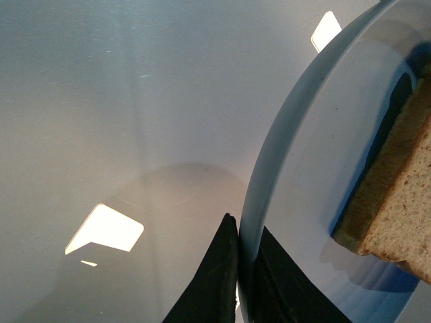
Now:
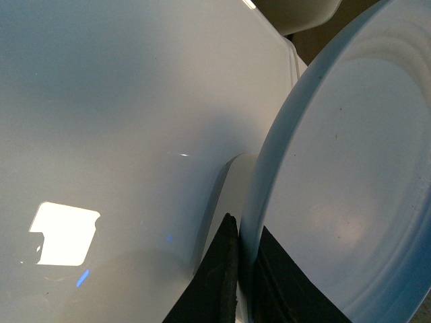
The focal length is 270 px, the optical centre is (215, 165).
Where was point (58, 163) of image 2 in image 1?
hidden
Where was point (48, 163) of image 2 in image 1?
hidden
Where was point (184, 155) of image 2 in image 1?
hidden
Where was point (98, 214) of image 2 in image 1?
hidden
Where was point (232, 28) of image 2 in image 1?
hidden
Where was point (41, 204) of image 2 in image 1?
hidden
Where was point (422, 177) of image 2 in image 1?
out of view
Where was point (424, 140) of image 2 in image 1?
out of view
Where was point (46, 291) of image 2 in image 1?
out of view
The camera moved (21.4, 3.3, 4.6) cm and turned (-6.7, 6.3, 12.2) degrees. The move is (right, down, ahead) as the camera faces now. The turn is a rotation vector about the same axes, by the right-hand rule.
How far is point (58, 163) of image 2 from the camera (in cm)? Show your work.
Match in image 1: hidden, so can't triangulate
Depth by eye ≈ 30.3 cm
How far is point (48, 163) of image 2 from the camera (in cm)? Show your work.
Match in image 1: hidden, so can't triangulate
Depth by eye ≈ 29.7 cm
